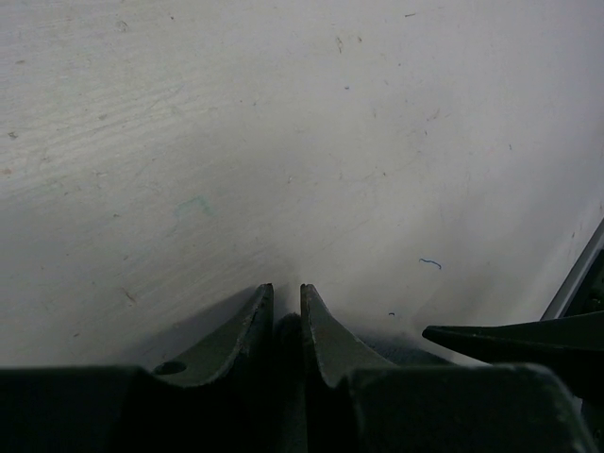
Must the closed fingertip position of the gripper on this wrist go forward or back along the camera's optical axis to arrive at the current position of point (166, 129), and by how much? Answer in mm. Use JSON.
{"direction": "back", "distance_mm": 22}

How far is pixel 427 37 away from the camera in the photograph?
218 mm

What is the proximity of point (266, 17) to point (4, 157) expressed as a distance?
10.7 centimetres

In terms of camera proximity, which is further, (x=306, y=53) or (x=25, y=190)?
(x=306, y=53)

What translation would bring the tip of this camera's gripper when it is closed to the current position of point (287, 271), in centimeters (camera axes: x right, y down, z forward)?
(-0.1, -0.6, 1.1)

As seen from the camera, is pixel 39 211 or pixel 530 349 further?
pixel 530 349

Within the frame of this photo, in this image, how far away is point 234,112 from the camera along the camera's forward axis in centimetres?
14.2

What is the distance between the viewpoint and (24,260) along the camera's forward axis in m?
0.103

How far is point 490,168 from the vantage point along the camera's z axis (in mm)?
268

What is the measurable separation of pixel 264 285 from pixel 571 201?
37.6 cm

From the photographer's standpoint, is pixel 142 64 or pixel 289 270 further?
pixel 289 270

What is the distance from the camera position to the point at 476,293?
26.0 centimetres

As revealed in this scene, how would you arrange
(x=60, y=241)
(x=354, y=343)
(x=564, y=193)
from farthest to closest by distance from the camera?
(x=564, y=193) → (x=60, y=241) → (x=354, y=343)

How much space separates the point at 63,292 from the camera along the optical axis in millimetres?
109

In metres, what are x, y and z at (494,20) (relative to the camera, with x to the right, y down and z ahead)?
(0.138, -0.155, 0.269)

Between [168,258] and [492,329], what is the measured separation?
0.488ft

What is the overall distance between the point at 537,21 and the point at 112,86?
13.97 inches

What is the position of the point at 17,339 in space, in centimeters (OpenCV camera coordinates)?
(-8.2, 3.1, 10.3)

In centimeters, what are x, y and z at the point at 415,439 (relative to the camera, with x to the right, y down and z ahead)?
(0.9, 1.7, 3.0)

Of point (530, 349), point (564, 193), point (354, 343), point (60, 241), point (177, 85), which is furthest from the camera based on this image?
point (564, 193)

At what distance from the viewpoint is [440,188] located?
0.229 meters

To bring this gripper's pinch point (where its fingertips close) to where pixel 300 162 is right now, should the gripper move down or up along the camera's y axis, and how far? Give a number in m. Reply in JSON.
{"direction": "up", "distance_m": 0.054}

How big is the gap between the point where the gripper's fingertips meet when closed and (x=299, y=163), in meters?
0.055

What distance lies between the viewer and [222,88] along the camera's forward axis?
139mm

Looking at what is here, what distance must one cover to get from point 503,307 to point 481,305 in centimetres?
3.6

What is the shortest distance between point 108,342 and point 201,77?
96 millimetres

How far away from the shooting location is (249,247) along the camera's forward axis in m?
0.148
